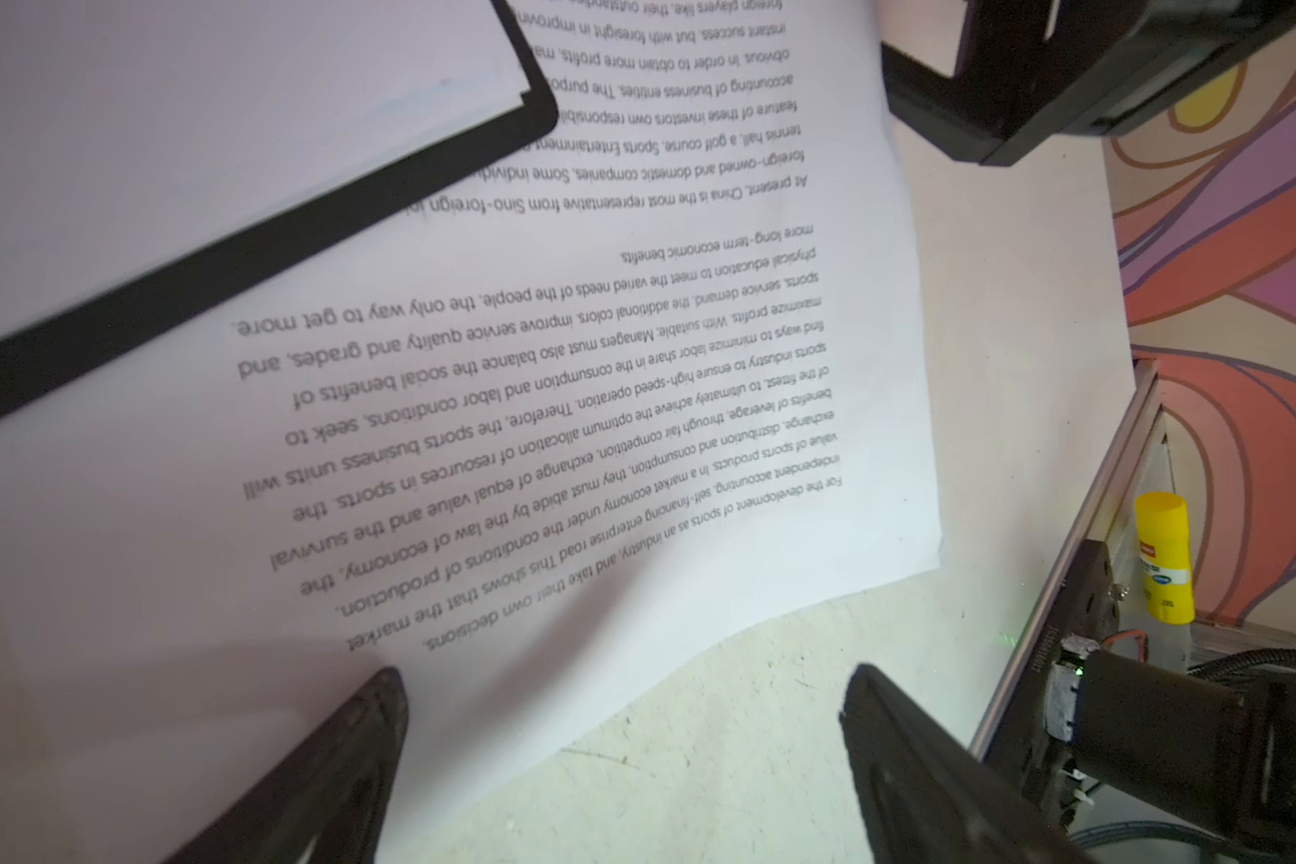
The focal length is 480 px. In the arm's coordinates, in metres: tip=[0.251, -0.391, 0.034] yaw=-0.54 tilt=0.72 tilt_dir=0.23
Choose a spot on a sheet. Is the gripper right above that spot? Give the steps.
Sheet: at (555, 433)
Going straight down, the gripper lands at: (555, 651)
Gap right in the picture ≈ 0.000 m
Gap up in the picture ≈ 0.049 m
Picture right, in the arm's axes = (cos(yaw), sin(yaw)) = (cos(-0.54), sin(-0.54)) = (0.858, -0.514)
Picture up, in the arm's axes = (-sin(yaw), cos(yaw)) = (0.514, 0.858)
Move = gap right × picture right + gap up × picture up = 0.000 × (0.858, -0.514) + 0.049 × (0.514, 0.858) = (0.025, 0.042) m
Target = tip + move = (0.251, -0.391) + (0.025, 0.042) = (0.276, -0.349) m
Length of the move = √(0.025² + 0.042²) = 0.049 m
Lined up (within 0.02 m)? 0.049 ≥ 0.02, so no
